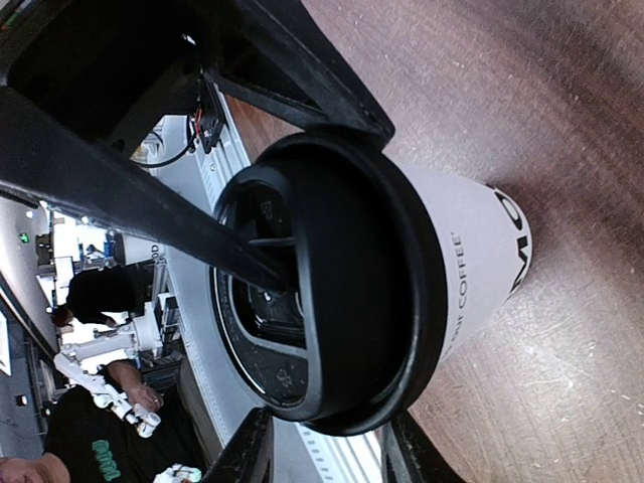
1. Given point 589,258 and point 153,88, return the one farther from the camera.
point 589,258
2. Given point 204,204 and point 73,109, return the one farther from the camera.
point 204,204
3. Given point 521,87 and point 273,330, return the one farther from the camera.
point 521,87
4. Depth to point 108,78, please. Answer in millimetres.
approx. 75 mm
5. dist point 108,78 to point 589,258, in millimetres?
approx. 190 mm
